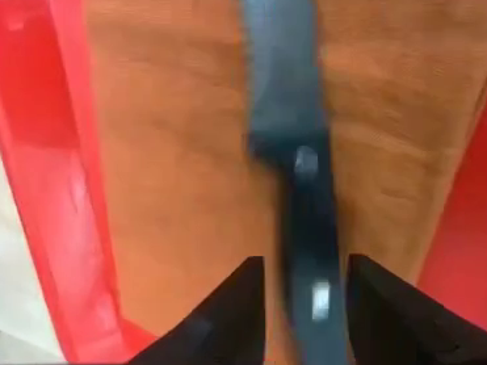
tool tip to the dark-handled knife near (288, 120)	4.0 cm.
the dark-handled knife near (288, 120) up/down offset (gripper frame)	Up: 3.6 cm.
